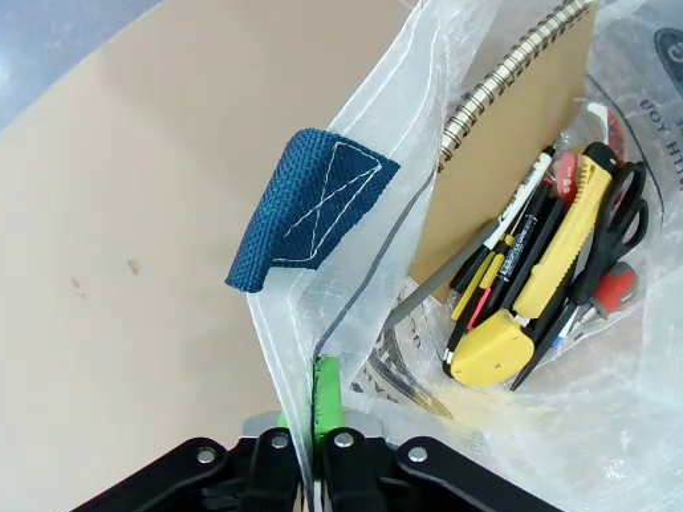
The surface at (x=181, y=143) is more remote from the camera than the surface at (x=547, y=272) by 7 centimeters.
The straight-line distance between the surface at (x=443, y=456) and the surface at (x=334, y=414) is 3 centimeters.
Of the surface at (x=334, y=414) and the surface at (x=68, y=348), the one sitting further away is the surface at (x=68, y=348).
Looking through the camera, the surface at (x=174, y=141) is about 37 centimeters away.
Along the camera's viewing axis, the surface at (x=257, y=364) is 37 centimeters out.
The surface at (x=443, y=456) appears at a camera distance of 9 centimeters.
